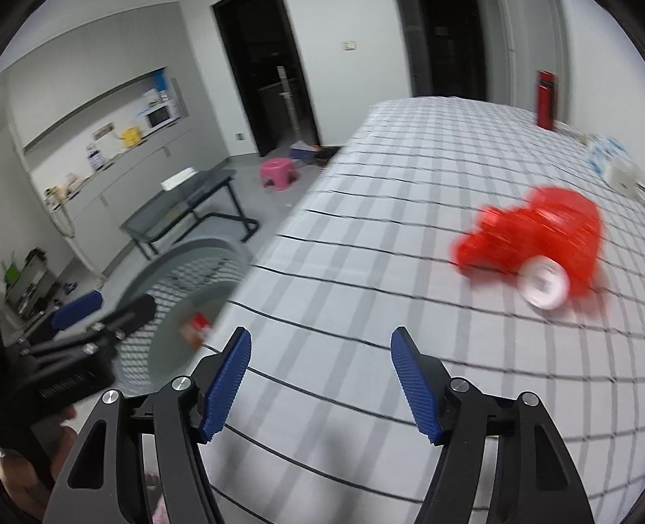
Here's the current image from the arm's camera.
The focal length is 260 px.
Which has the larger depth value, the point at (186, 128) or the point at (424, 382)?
The point at (186, 128) is deeper.
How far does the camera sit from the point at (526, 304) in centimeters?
Estimated at 16.1 centimetres.
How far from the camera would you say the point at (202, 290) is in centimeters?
Looks like 43.0 centimetres.
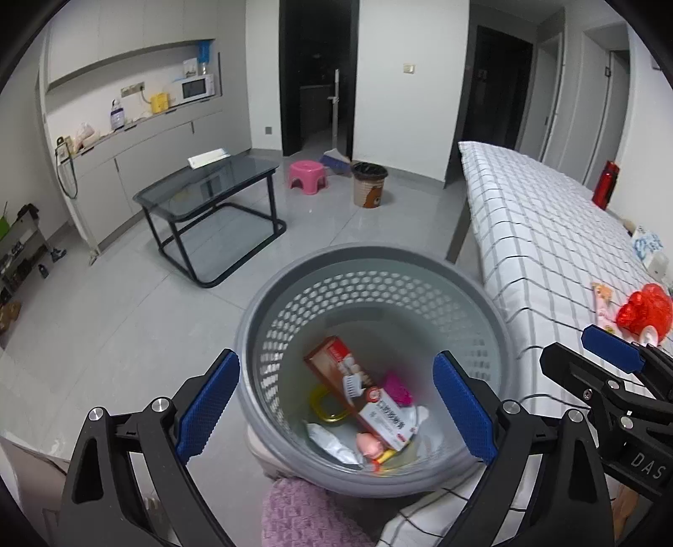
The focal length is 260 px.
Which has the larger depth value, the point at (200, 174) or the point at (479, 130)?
The point at (479, 130) is deeper.
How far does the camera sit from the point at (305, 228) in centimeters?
Estimated at 161.5 centimetres.
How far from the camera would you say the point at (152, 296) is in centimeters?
Looks like 115.9 centimetres.
